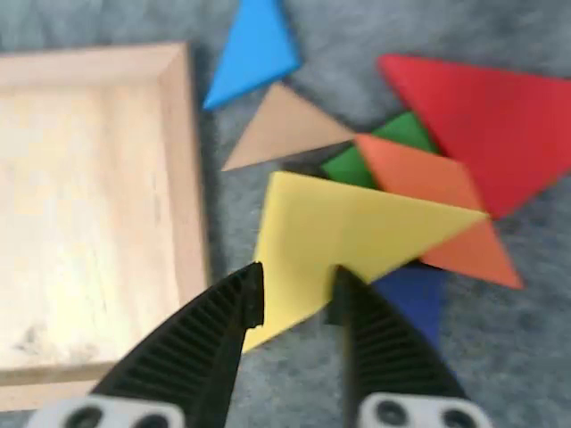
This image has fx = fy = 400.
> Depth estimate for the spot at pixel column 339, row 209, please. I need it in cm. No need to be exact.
13
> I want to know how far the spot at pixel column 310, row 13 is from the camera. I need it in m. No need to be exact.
0.14
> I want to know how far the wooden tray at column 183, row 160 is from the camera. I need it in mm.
143
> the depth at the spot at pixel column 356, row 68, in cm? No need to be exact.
14
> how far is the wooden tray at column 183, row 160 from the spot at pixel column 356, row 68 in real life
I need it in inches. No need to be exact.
3
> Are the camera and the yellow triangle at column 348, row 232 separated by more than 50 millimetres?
yes
